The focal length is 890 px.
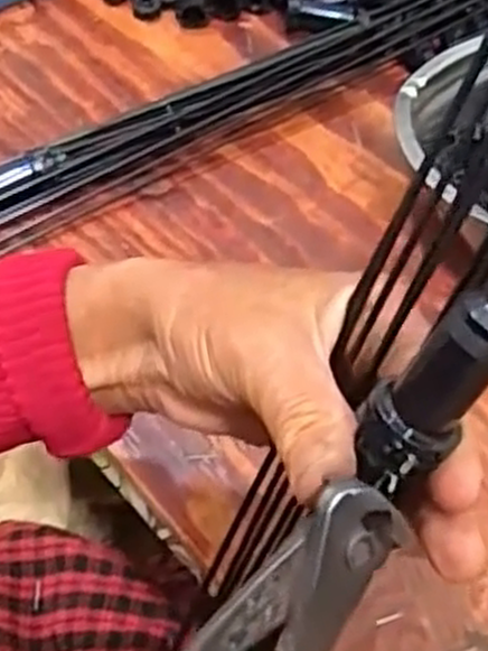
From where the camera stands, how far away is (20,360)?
310 mm

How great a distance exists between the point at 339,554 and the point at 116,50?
0.464 meters

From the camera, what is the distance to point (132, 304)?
30.6cm

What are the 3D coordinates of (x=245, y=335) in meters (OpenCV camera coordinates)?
(0.001, 0.003, 0.270)

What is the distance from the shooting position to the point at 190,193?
52.4cm

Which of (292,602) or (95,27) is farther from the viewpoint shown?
(95,27)

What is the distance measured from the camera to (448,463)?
0.736 feet

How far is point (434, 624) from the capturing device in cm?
38.6

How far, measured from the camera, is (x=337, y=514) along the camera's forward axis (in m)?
0.214

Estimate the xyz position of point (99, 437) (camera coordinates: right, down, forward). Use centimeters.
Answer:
(-5.1, 3.9, 31.9)

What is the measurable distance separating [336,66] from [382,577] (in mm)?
312

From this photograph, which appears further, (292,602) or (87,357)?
(87,357)

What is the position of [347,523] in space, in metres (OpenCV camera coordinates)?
(0.025, 0.047, 0.215)

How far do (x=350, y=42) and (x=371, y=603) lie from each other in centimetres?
33.6

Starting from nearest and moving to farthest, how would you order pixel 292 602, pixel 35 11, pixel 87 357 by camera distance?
pixel 292 602 < pixel 87 357 < pixel 35 11

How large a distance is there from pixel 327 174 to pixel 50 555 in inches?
11.52

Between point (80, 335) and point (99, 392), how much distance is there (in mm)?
22

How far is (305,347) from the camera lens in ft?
0.863

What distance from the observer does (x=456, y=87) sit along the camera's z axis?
1.699 ft

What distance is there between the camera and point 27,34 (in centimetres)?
60.0

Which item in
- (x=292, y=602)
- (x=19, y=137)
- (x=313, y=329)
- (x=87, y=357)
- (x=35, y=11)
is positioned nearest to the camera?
(x=292, y=602)

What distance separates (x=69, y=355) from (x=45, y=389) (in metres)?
0.015
